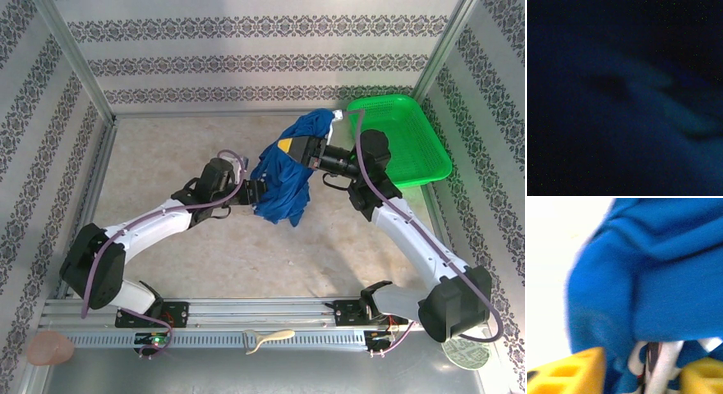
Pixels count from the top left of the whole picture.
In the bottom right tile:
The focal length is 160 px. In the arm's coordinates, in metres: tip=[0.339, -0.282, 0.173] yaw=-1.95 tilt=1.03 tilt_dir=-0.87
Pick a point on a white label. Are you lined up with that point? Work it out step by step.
White label: pixel (661, 361)
Where the gripper would land if it went straight down: (563, 360)
Offset right in the image ~ -0.015 m (measured in the arm's xy plane; from this camera angle, the point appears right of the landing spot)
Offset up in the image ~ -0.004 m
Image right, in the arm's axes = (cos(yaw), sin(yaw)) = (cos(-1.95), sin(-1.95)) = (-0.370, -0.929)
Image up, in the arm's axes = (-sin(yaw), cos(yaw)) = (0.929, -0.370)
Move = offset right * image right + offset up * image up = -0.015 * (-0.370, -0.929) + (-0.004) * (0.929, -0.370) = (0.002, 0.015) m
Goal = tip + move = (0.339, -0.282) + (0.002, 0.015) = (0.341, -0.267) m
Length of the move = sqrt(0.002**2 + 0.015**2) = 0.015 m
Lined up (within 0.02 m)? 0.015 < 0.02, so yes
